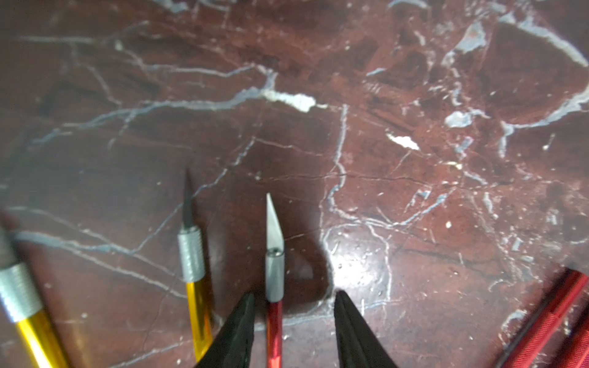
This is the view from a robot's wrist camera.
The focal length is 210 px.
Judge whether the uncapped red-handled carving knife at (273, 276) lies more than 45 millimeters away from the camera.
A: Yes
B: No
A
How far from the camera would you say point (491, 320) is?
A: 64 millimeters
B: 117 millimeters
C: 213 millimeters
B
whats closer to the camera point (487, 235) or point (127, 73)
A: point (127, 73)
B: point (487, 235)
A
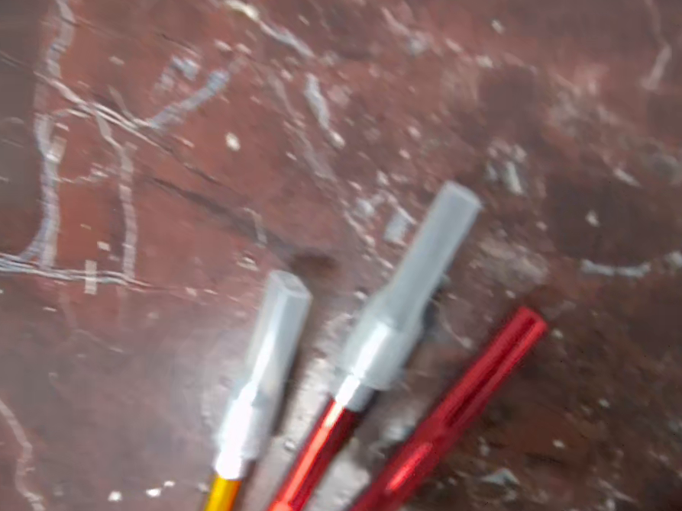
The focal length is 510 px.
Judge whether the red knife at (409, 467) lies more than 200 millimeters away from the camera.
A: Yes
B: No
B
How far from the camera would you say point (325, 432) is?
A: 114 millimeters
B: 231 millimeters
A
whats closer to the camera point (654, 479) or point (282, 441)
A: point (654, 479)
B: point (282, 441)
A
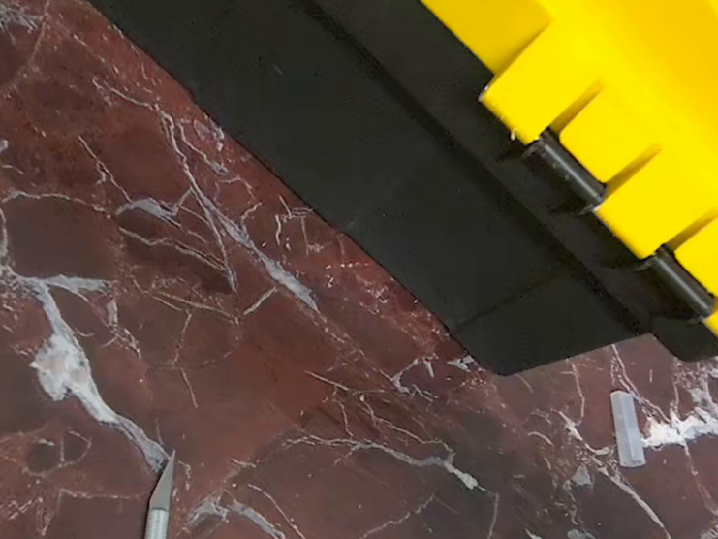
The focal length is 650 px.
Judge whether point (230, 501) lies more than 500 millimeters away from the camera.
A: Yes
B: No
B
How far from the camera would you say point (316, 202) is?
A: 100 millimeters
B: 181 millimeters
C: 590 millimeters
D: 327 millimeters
D
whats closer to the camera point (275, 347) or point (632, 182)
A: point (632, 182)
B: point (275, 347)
A
